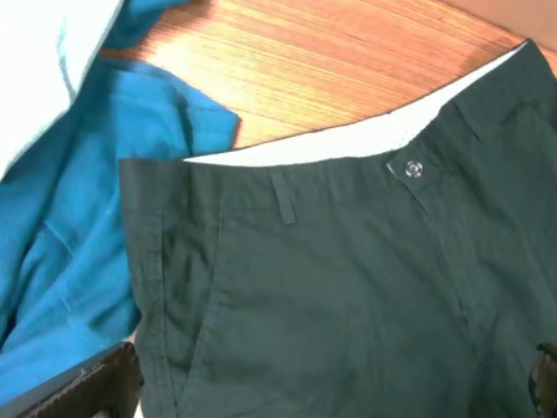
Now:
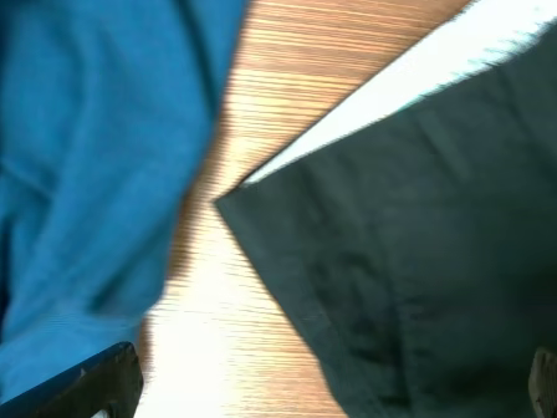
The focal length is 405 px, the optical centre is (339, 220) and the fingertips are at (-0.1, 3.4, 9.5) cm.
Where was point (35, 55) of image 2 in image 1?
[88, 161]
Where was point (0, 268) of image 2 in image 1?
[19, 296]
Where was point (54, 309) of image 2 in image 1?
[64, 323]
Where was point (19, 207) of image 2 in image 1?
[46, 254]
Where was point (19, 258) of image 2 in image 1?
[33, 290]
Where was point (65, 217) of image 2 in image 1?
[80, 265]
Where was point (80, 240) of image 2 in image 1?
[90, 280]
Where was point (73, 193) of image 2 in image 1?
[90, 250]
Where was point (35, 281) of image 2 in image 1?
[46, 306]
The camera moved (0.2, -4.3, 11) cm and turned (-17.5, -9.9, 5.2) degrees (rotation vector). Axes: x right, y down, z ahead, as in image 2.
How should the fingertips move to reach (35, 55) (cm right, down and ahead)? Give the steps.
Match in image 1: (88, 161)
Lens distortion: small
With the camera's turn undone = (88, 161) rotated by (17.5, 9.9, -5.2) degrees = (151, 57)
Disparity in x = 151 − 35 = 116 px
Pixels from centre = 151 − 339 = -188 px
Depth = (focal length × move right − pixels from centre × move ahead) ÷ disparity = (405 × 0.2 − (-188) × 11) ÷ 116 = (81 − (-2068)) ÷ 116 = 2149 ÷ 116 = 18.5 cm
Right of the camera ≈ -14.1 cm
Down from the camera ≈ -7.6 cm
Offset = (right, down, depth) − fingertips = (-14.1, -7.6, 18.5) − (-0.1, 3.4, 9.5) = (-14.0, -11.0, 9.0) cm
If I closed now, would that point be between the fingertips? no
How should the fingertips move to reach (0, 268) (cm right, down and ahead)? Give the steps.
Match in image 1: (19, 296)
Lens distortion: small
With the camera's turn undone = (19, 296) rotated by (17.5, 9.9, -5.2) degrees = (126, 192)
Disparity in x = 126 − 0 = 126 px
Pixels from centre = 126 − 339 = -213 px
Depth = (focal length × move right − pixels from centre × move ahead) ÷ disparity = (405 × 0.2 − (-213) × 11) ÷ 126 = (81 − (-2343)) ÷ 126 = 2424 ÷ 126 = 19.2 cm
Right of the camera ≈ -16.3 cm
Down from the camera ≈ 2.3 cm
Offset = (right, down, depth) − fingertips = (-16.3, 2.3, 19.2) − (-0.1, 3.4, 9.5) = (-16.2, -1.1, 9.7) cm
If I closed now, would that point be between the fingertips? no
